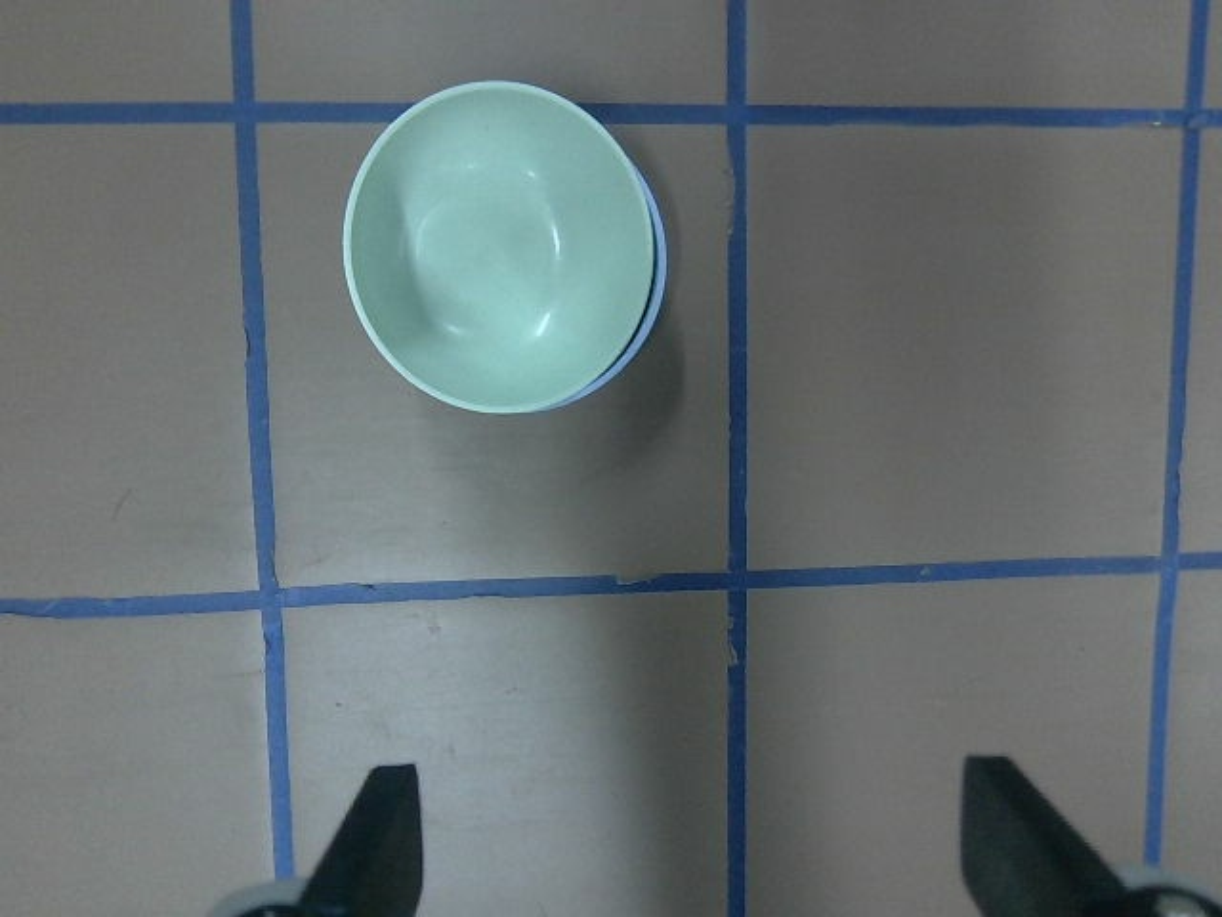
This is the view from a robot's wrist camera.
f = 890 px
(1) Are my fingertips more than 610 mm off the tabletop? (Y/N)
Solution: N.
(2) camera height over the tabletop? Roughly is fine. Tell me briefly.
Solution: The lens's height over the tabletop is 459 mm.
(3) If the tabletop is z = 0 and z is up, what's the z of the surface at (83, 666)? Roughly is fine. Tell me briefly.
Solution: Relative to the tabletop, the height of the surface at (83, 666) is 0 mm.
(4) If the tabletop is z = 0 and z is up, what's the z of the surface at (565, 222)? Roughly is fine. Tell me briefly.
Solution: Relative to the tabletop, the height of the surface at (565, 222) is 15 mm.
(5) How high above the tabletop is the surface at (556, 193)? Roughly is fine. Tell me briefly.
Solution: The surface at (556, 193) is 20 mm above the tabletop.
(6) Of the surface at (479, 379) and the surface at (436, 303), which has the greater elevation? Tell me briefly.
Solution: The one that's higher is the surface at (479, 379).
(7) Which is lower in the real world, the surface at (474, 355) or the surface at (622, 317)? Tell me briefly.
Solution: The one that's lower is the surface at (474, 355).
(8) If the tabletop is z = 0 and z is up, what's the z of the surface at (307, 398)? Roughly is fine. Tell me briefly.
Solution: Relative to the tabletop, the height of the surface at (307, 398) is 0 mm.
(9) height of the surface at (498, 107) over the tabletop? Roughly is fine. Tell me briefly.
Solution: Measured up from the tabletop, the surface at (498, 107) is at 59 mm.
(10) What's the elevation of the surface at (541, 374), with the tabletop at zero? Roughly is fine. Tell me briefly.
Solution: Measured up from the tabletop, the surface at (541, 374) is at 35 mm.
